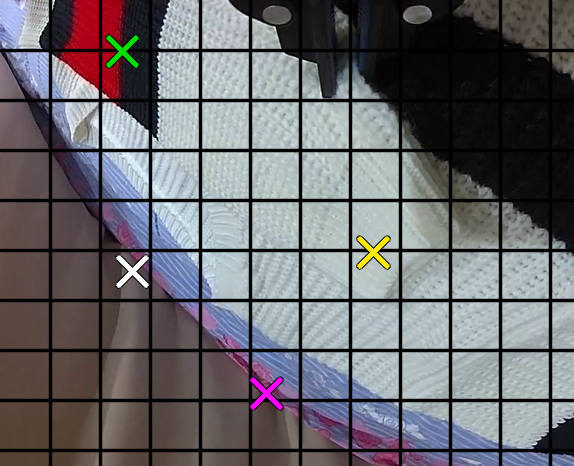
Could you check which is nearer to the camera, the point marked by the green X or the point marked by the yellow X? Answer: The point marked by the yellow X
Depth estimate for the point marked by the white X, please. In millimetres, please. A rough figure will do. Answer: 402 mm
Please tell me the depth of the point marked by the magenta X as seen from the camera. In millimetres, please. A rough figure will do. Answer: 375 mm
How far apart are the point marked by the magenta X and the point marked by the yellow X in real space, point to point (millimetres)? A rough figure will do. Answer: 294 mm
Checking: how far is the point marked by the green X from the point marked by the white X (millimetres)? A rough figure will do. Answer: 278 mm
